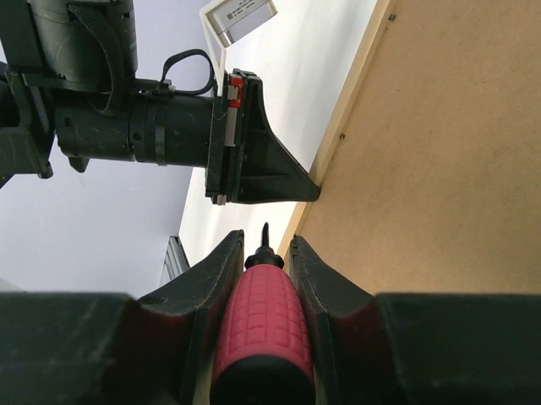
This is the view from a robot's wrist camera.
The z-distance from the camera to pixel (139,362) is 4.3 cm.
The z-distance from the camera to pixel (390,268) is 22.3 cm.
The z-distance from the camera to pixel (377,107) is 25.3 cm.
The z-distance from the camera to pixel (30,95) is 20.0 cm.
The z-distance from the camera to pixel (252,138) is 25.2 cm.
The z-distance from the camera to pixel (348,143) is 27.7 cm.
